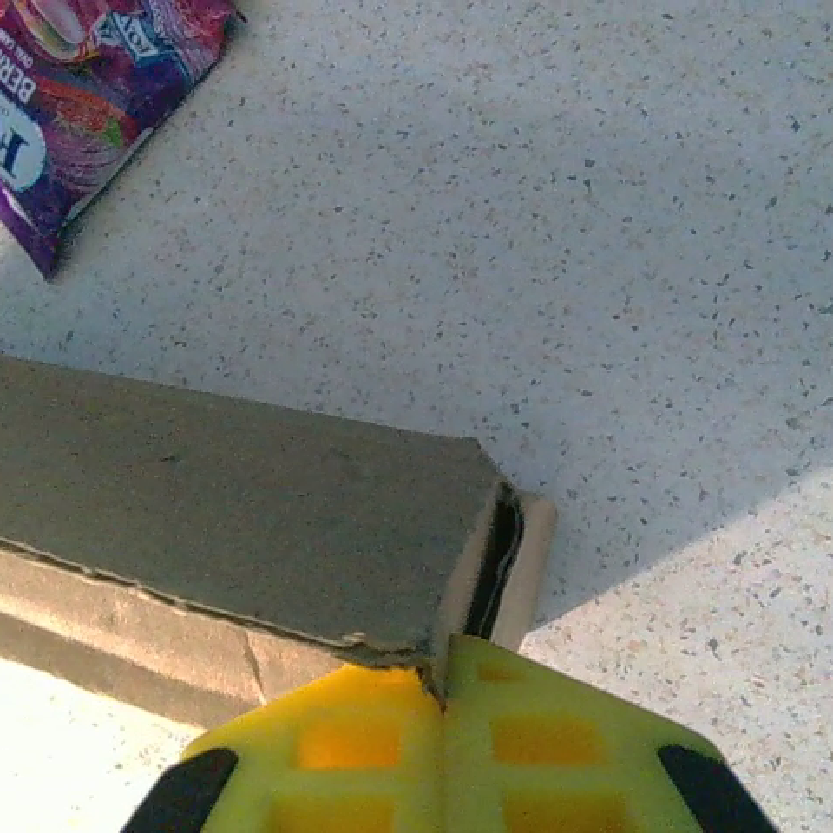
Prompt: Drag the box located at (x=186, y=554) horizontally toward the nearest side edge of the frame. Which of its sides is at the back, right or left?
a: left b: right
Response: b: right

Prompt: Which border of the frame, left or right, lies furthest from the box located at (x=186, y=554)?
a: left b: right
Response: b: right

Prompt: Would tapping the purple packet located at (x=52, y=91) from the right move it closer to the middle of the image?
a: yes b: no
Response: b: no

